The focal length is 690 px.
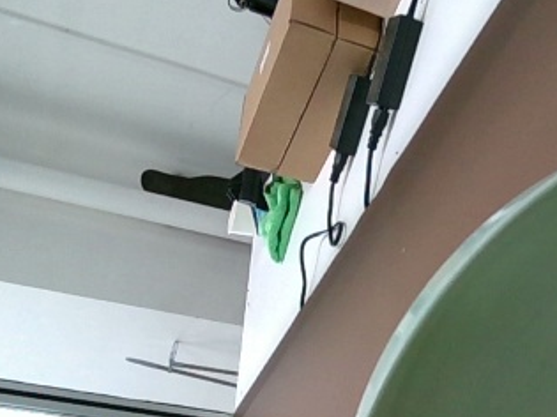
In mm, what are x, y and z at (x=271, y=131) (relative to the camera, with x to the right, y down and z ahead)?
(-8, -114, 1065)

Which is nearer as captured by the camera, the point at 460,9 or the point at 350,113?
the point at 460,9

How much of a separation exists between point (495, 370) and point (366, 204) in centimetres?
64.7

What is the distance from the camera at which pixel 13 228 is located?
2684mm

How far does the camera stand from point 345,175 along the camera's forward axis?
92.7 cm

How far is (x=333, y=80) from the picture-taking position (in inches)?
38.61

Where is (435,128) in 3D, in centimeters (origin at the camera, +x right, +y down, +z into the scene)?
(14.8, -7.5, 63.8)

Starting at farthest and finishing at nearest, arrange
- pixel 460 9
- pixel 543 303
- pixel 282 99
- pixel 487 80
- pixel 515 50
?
pixel 282 99 → pixel 460 9 → pixel 487 80 → pixel 515 50 → pixel 543 303

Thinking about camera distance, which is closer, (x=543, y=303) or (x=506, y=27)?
(x=543, y=303)

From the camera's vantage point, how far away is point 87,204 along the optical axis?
2781mm

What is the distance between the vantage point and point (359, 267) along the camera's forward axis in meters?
0.752

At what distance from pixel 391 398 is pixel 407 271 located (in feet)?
1.586

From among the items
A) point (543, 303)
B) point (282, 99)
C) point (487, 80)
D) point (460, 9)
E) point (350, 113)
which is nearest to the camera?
point (543, 303)

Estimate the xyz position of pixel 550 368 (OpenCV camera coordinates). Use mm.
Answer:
(66, 39, 156)

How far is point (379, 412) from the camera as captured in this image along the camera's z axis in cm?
14.2

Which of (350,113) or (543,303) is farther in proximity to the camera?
(350,113)

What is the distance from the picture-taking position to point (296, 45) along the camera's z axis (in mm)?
954

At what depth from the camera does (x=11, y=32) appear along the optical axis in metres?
2.635

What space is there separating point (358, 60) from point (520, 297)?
0.838m

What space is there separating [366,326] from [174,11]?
2.056 metres

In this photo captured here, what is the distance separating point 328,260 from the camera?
2.967 ft

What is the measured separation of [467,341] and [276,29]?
937mm

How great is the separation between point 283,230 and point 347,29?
1.242ft
